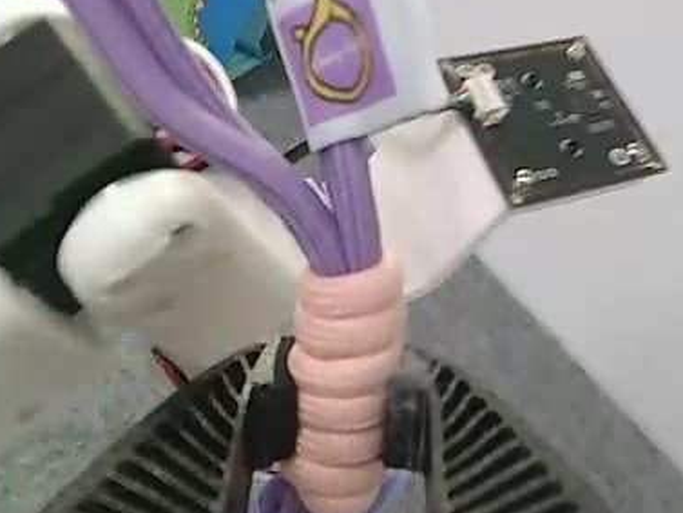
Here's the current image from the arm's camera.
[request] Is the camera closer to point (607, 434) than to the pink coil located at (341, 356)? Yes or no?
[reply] no
